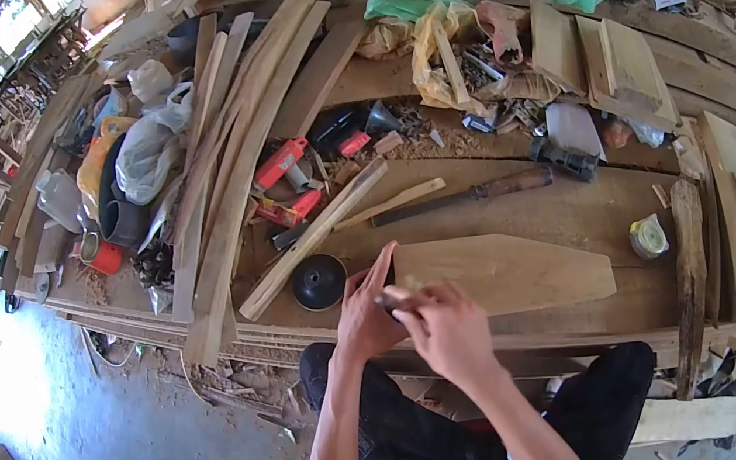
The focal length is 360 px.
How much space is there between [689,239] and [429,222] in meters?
0.452

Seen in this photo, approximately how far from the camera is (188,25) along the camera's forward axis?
3.061 ft

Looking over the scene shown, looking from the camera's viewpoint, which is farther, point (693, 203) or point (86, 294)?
point (86, 294)

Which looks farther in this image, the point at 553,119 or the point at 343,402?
the point at 553,119

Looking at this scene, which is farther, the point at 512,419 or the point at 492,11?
the point at 492,11

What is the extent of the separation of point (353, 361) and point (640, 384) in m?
0.506

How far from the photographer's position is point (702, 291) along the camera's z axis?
14.94 inches

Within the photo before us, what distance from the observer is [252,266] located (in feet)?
1.973

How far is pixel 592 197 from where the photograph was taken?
1.753 ft

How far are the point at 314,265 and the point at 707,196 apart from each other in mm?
770

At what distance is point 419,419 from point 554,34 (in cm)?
75.5

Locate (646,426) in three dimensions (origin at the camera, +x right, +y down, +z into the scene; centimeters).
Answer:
(91.2, 63.2, 78.5)

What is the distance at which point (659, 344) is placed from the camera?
612 mm

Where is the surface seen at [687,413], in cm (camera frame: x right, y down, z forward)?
(108.2, 60.1, 73.8)

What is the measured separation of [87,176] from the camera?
63.1 cm

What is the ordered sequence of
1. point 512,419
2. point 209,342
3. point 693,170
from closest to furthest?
1. point 512,419
2. point 209,342
3. point 693,170

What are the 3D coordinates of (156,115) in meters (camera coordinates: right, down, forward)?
(-0.446, -0.248, 0.637)

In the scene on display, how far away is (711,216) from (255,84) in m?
0.936

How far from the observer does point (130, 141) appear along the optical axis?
63.2cm

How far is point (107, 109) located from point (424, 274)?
0.949 metres

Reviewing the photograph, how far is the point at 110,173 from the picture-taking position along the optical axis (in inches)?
25.51

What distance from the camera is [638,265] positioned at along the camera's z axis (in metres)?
0.466

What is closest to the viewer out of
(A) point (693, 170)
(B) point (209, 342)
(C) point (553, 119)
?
(B) point (209, 342)
